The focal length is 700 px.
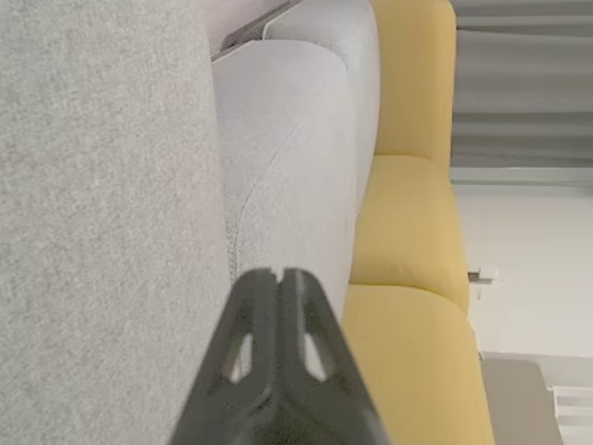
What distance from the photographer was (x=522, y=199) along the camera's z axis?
119.49 inches

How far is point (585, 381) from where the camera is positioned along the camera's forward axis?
2.021 m

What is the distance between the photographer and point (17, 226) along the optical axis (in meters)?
0.219

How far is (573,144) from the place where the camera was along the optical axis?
3.569 meters

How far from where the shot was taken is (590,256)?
2485 mm
